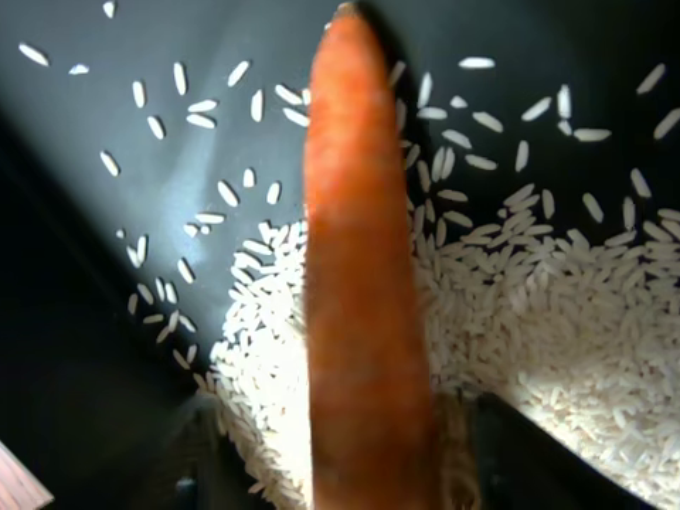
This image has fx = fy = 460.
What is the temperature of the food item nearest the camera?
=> The photo does not show this
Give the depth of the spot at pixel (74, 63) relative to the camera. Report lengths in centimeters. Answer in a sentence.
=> The spot at pixel (74, 63) sits about 10.7cm away.
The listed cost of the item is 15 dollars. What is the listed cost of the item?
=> 15 dollars
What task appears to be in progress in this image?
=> Handling a carrot with a gripper
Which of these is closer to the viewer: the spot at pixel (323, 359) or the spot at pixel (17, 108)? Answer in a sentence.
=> I'd say the spot at pixel (323, 359).
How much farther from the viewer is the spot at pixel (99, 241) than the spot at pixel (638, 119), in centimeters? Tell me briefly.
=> About 3.0cm.
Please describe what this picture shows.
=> A close-up view shows an orange carrot above a dark surface scattered with white rice grains, with a large pile of rice in the lower part of the image.
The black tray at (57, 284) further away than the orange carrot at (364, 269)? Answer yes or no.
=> yes
